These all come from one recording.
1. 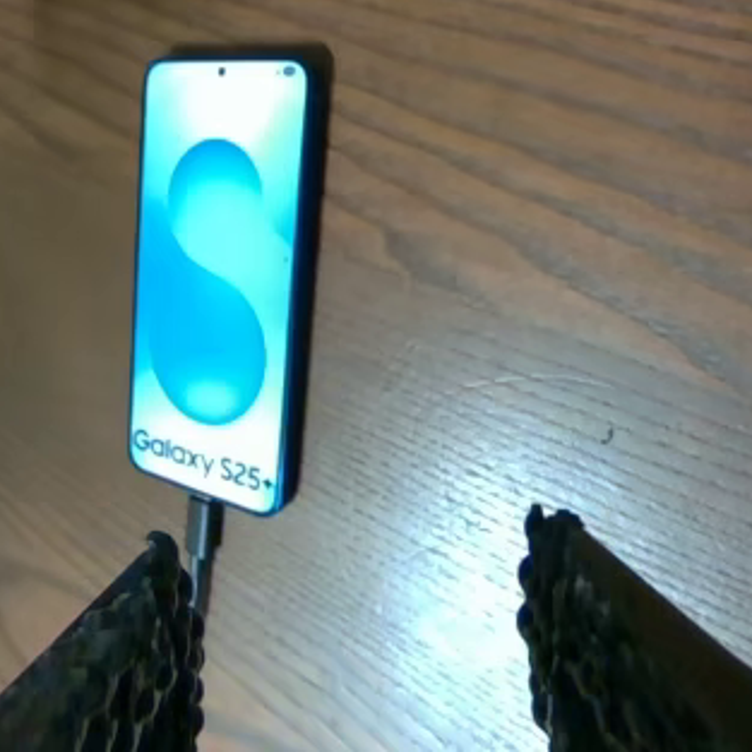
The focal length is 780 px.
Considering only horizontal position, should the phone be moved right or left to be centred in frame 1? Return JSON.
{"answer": "right"}
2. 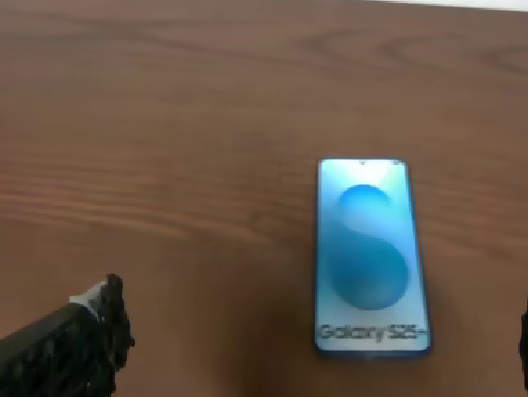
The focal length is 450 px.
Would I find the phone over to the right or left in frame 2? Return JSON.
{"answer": "right"}
